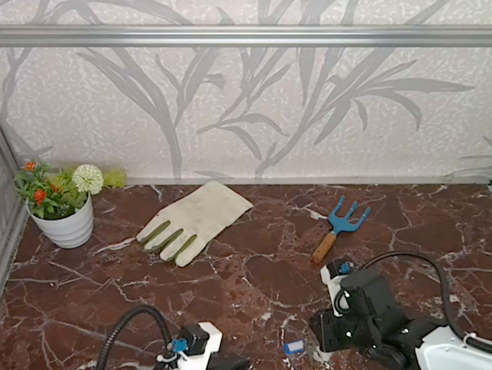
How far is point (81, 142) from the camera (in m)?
1.20
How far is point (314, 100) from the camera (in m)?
1.12
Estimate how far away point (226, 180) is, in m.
1.26
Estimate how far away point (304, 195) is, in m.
1.23
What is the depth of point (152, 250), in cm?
109.6
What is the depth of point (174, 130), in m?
1.17
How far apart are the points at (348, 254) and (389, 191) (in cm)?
23.6
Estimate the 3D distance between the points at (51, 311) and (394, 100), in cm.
86.0
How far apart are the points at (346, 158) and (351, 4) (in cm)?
39.0
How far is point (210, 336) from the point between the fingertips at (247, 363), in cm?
12.3
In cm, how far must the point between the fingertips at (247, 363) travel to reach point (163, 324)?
17.1
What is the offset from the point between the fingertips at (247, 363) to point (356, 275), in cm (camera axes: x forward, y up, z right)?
2.5, 12.5, 16.4
